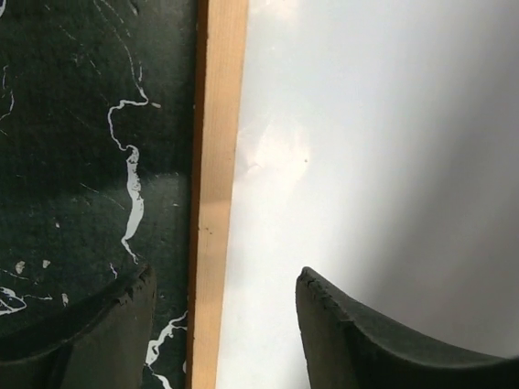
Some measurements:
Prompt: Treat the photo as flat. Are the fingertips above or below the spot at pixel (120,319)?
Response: The fingertips appear above the spot at pixel (120,319) in the photo.

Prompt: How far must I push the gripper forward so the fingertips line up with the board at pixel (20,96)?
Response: That'd be 0.055 meters.

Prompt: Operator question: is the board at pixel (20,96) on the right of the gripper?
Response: no

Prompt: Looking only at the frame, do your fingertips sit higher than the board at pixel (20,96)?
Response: No.

